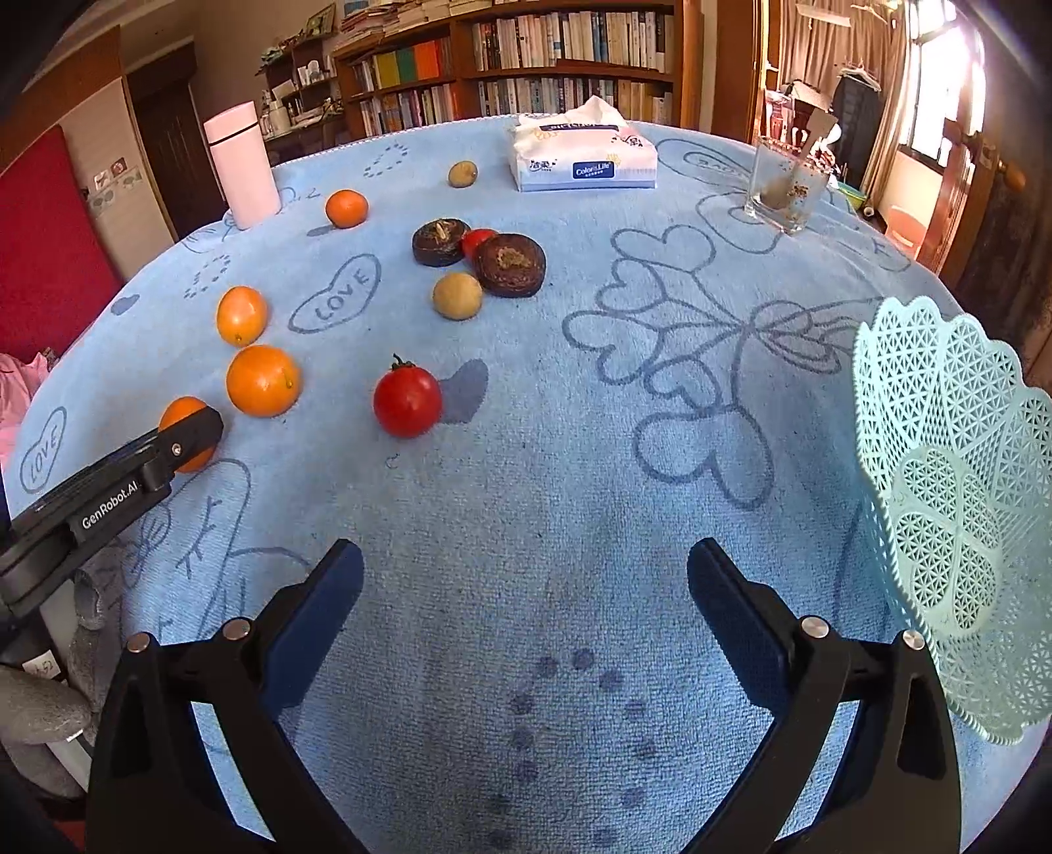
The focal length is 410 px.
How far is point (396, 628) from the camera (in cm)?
12.0
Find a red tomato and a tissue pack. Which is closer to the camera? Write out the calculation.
Red tomato: at (407, 399), depth ≈ 15.3 cm
Tissue pack: at (586, 146), depth ≈ 27.4 cm
Compare the depths: 15.3 < 27.4
Closer to the camera: red tomato
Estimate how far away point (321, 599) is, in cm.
8.2
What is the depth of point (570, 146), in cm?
27.4
